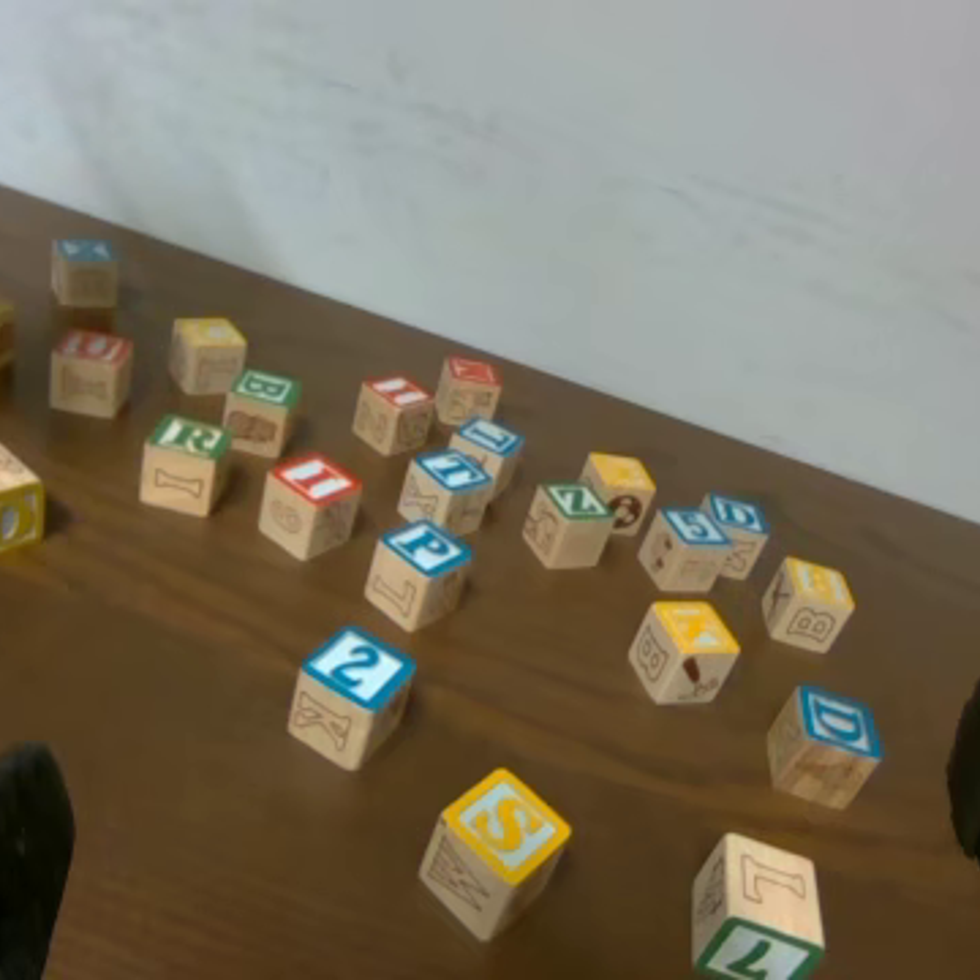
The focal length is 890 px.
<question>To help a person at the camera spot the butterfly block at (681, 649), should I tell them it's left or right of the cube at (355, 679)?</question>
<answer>right</answer>
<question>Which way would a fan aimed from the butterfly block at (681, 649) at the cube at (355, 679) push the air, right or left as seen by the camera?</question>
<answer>left</answer>
